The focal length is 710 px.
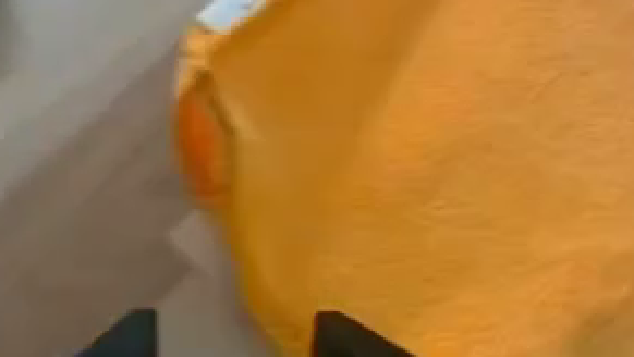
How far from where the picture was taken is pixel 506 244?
0.148 metres

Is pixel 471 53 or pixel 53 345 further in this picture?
pixel 471 53

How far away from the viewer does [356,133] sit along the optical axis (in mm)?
155

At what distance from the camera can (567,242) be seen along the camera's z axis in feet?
0.491

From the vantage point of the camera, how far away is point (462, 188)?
5.99 inches

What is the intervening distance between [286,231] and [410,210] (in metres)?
0.026

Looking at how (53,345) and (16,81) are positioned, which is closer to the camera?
(53,345)

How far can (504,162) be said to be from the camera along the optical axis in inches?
6.17

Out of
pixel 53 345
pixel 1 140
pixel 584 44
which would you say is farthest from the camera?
pixel 584 44

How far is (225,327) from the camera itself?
0.138 meters

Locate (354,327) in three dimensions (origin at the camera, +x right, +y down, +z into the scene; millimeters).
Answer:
(5, 20, 98)

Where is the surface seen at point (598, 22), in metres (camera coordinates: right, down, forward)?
(0.063, -0.035, 0.179)

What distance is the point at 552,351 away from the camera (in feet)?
0.451

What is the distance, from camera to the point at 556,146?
0.160 m

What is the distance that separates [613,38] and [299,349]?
10.3cm

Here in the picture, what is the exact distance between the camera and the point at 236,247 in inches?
5.56

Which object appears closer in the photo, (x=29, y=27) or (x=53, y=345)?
(x=53, y=345)

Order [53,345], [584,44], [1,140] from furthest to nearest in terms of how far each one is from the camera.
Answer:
[584,44], [1,140], [53,345]

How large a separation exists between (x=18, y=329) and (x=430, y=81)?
0.103 meters

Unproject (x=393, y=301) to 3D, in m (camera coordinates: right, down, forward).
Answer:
(0.014, 0.024, 0.138)

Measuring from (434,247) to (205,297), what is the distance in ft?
0.152
